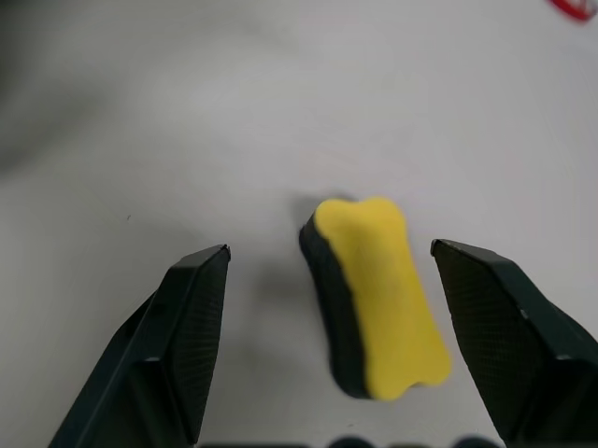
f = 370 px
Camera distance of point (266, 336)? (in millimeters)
132 millimeters or so.
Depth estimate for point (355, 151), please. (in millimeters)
Looks like 184 millimeters.
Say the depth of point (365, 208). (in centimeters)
Looks like 15.1 centimeters.
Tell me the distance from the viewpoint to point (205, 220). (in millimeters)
Somewhere near 140 millimeters.
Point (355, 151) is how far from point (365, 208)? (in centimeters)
My estimate is 4.4 centimeters.
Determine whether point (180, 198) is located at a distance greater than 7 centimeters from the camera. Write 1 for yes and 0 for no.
1
